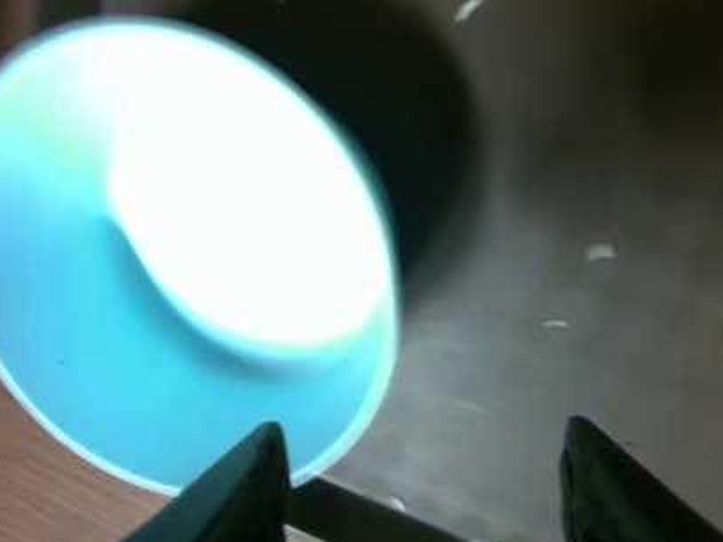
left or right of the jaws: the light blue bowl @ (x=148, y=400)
Left.
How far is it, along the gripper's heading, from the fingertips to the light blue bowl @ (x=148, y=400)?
67mm.
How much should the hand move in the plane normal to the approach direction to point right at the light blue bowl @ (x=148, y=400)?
Left: 80mm, then down: 40mm.
